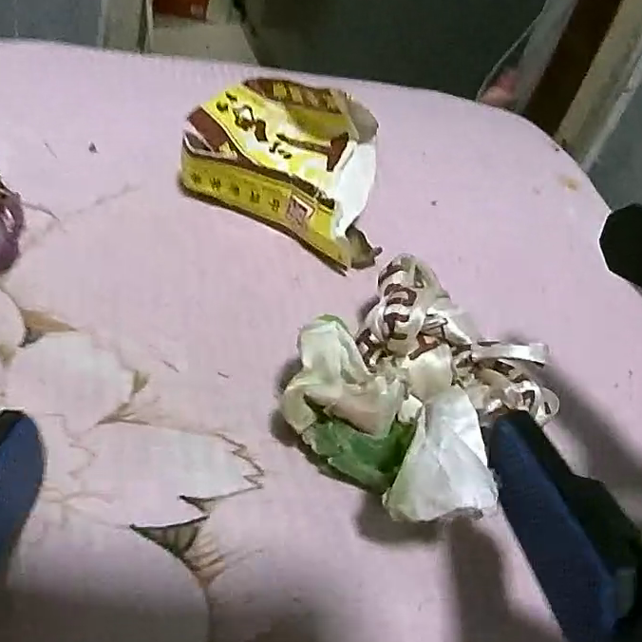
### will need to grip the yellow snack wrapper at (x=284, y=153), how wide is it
2.5in

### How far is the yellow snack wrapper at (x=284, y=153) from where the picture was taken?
7.7in

